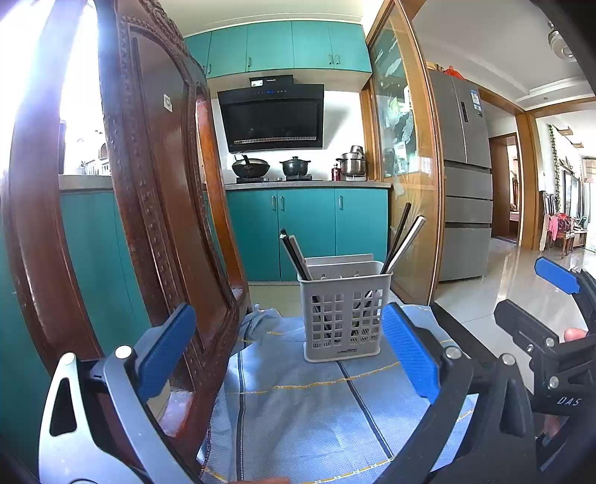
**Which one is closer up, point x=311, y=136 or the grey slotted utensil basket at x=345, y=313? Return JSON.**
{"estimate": "grey slotted utensil basket at x=345, y=313"}

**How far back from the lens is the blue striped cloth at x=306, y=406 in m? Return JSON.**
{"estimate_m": 0.252}

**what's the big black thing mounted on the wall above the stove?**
it's a range hood.

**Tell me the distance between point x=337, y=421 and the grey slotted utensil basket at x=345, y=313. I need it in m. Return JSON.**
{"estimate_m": 0.166}

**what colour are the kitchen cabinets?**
teal

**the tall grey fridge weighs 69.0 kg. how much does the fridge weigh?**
69.0 kg

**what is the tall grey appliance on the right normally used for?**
keeping food cold

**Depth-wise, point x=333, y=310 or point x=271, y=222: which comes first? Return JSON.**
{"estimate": "point x=333, y=310"}

